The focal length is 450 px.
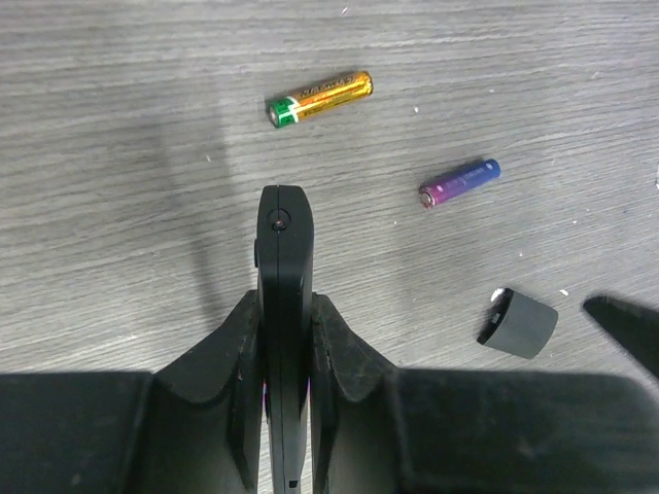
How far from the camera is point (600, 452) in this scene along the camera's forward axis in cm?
3.2

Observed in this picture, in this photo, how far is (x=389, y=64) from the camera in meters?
0.19

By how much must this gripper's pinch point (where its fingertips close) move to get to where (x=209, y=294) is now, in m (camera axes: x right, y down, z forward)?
(-0.036, 0.002, 0.038)

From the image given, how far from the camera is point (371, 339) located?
240 millimetres

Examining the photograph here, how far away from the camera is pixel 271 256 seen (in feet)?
0.34

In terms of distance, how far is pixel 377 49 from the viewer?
0.605ft

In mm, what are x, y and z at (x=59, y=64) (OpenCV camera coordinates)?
(-86, -58, 134)

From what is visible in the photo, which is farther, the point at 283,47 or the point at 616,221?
the point at 616,221

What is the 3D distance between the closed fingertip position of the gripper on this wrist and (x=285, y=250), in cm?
4.6

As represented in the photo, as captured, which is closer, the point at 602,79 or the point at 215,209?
the point at 215,209

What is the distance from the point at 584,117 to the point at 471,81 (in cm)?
8.8

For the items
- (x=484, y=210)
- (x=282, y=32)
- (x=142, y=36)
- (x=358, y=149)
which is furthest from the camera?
(x=484, y=210)

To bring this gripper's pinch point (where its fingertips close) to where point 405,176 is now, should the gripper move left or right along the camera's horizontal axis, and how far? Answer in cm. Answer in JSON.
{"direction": "right", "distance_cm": 5.1}

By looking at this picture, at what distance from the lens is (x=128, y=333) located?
17.5 centimetres

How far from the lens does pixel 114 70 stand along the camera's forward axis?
5.58 inches

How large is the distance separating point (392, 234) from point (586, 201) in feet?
0.47

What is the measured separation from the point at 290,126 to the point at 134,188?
0.07m

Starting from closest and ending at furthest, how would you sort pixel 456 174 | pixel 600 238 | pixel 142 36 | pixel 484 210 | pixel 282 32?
pixel 142 36 → pixel 282 32 → pixel 456 174 → pixel 484 210 → pixel 600 238

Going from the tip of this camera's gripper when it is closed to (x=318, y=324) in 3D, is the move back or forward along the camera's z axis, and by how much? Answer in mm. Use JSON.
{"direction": "back", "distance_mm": 37}

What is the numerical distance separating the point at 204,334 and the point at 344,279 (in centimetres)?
7.1

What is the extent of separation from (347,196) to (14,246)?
132 mm

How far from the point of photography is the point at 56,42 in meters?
0.13

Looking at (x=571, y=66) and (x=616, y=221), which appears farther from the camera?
(x=616, y=221)

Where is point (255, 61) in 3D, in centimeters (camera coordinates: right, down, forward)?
(-2.7, -6.9, 16.2)

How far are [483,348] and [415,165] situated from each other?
139 mm

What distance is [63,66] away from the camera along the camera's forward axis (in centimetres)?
13.4

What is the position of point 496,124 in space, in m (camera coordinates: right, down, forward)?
(0.083, -0.061, 0.229)
